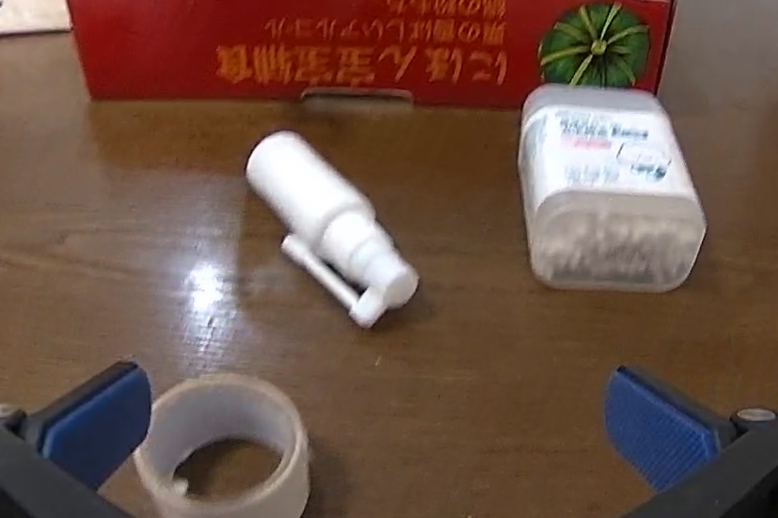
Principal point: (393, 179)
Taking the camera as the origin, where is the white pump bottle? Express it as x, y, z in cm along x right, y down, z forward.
(-2.0, 0.1, 25.4)

